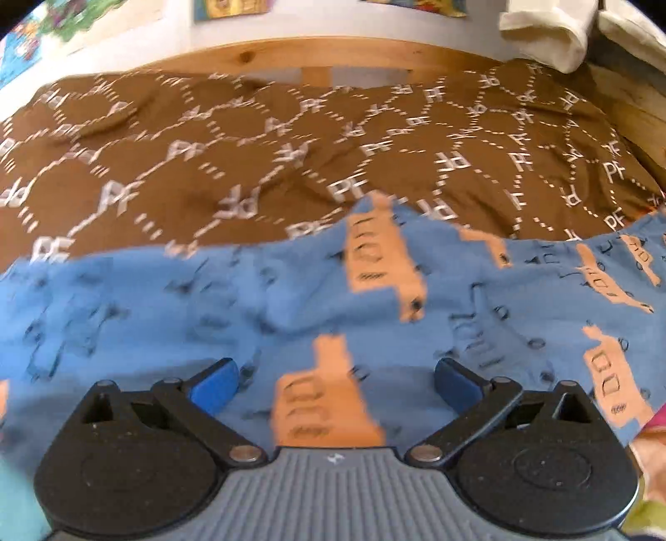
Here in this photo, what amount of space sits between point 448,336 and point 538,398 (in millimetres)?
90

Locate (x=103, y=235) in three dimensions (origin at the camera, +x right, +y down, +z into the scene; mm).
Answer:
(-164, -38, 170)

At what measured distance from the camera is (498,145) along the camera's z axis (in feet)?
0.928

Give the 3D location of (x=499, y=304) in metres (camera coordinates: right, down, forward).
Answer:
(0.102, 0.009, 0.175)

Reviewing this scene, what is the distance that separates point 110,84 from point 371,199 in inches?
14.11

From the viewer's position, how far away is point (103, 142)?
0.201 metres

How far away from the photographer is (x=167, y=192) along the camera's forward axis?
206mm

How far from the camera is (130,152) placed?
0.207m

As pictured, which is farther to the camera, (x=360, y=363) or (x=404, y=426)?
(x=360, y=363)

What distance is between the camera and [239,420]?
0.129 metres

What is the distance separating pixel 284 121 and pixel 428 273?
0.278 metres

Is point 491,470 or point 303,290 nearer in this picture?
point 491,470

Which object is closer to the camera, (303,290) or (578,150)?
(303,290)

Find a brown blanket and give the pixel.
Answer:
(249, 137)

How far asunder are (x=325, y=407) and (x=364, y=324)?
54 mm

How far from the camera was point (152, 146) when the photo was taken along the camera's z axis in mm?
220

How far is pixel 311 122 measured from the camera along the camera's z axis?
0.351m

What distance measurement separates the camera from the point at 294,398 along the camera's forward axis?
0.467 feet
